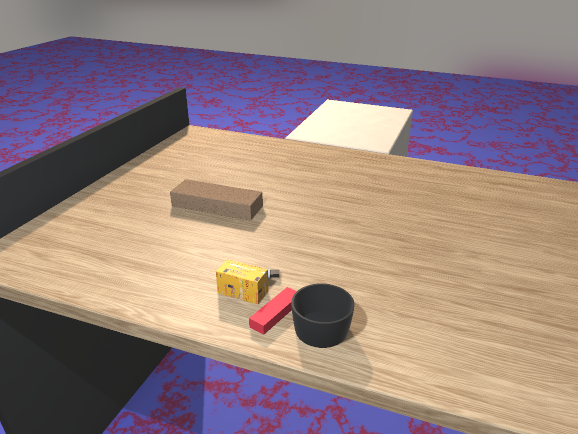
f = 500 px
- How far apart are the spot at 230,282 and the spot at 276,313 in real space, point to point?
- 9 centimeters.
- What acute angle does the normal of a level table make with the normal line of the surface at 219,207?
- 90 degrees.
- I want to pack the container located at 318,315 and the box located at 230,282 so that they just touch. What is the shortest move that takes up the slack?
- 6 centimeters.
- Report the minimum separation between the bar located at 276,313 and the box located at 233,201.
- 25 centimeters.
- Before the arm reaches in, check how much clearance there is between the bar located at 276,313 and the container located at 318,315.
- 2 centimeters.
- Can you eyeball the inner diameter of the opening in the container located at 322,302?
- 8 centimeters.
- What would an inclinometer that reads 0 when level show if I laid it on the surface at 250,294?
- 90 degrees.
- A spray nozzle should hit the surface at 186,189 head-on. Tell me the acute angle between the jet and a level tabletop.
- 88 degrees.
